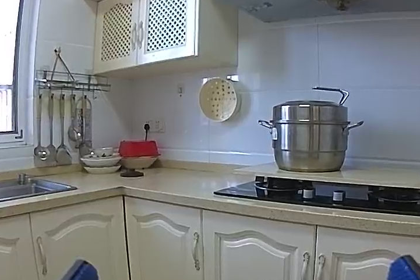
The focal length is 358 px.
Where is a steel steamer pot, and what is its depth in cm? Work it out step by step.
Location: (309, 135)
Opposite edges: (272, 154), (348, 119)
Apparent size = sqrt((348 - 272)^2 + (154 - 119)^2) = 84 px
True size: about 26.6 cm
Distance from the camera = focal length * true size / apparent size = 358 * 26.6 / 84 = 113.4 cm
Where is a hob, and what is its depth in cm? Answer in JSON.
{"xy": [332, 196], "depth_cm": 101.6}
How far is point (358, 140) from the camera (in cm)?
128.8
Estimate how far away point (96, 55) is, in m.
1.641
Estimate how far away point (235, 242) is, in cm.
103.7
